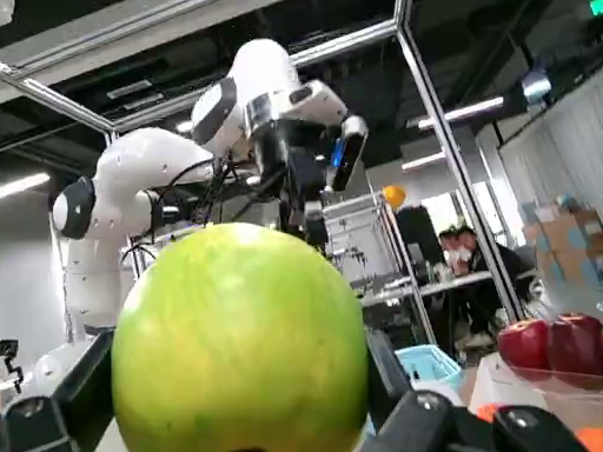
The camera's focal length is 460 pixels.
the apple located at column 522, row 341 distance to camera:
59.9 centimetres
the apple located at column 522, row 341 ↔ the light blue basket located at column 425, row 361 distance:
39.9 centimetres
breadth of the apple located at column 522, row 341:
6.4 centimetres
